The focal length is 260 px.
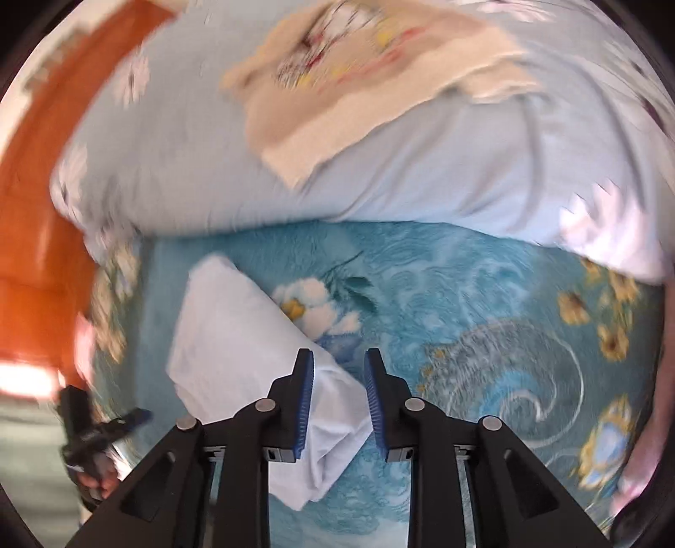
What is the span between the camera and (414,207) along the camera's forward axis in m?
0.188

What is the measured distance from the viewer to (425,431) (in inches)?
2.46

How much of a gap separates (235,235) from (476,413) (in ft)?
0.945

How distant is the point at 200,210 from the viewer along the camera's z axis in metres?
0.267

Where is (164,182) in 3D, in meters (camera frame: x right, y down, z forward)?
(-0.236, -0.148, 0.277)

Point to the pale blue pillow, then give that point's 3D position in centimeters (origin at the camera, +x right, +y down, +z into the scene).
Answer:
(380, 186), at (3.4, -8.0, 18.8)

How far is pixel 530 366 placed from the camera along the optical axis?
136mm

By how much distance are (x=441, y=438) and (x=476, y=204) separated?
0.170 metres

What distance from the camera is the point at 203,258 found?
0.968 ft

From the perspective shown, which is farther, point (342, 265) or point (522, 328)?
point (342, 265)

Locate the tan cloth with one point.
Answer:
(338, 93)

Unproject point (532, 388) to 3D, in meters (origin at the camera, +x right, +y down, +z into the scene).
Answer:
(0.136, 0.068, 0.133)

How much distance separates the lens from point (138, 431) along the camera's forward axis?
1.147 ft

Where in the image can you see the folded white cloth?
(236, 350)

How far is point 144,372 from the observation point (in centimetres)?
35.0

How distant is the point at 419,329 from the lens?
0.176m

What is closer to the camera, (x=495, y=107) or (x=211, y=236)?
(x=495, y=107)

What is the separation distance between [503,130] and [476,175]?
4.3 cm

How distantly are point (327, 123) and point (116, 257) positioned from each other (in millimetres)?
646

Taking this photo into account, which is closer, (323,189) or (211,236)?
(323,189)

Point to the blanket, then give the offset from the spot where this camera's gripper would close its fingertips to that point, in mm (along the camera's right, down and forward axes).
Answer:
[485, 337], offset (101, -3, 25)
